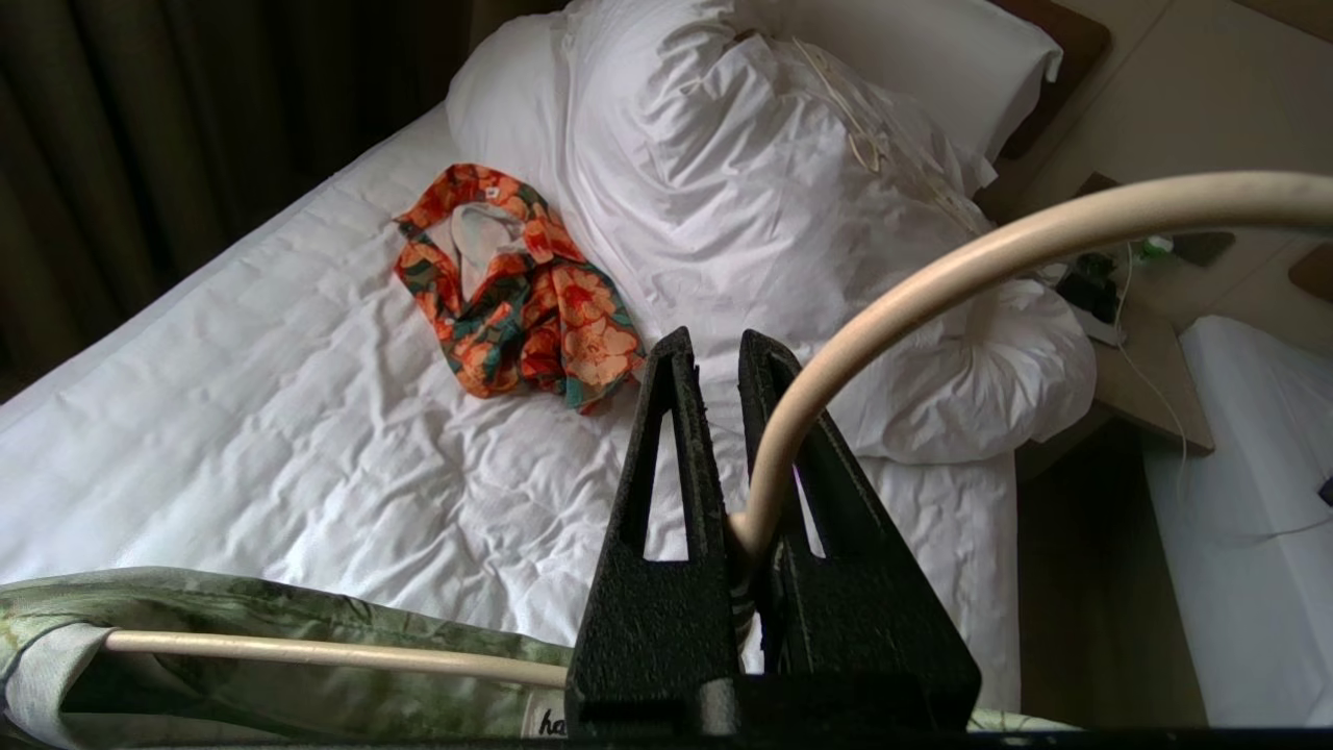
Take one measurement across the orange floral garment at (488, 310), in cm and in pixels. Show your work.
True span ≈ 22.3 cm
Endpoints: (441, 345), (576, 247)
Span in the image = √((576 − 441)² + (345 − 247)²) = 167 px
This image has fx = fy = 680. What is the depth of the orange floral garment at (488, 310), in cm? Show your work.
Depth = focal length × true span ÷ span in the image = 680 × 22.3 ÷ 167 = 90.8 cm
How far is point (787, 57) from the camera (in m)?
0.881
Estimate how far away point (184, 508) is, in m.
0.673
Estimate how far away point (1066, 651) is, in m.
1.565
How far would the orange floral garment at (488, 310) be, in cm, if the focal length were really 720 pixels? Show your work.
Depth = focal length × true span ÷ span in the image = 720 × 22.3 ÷ 167 = 96.1 cm
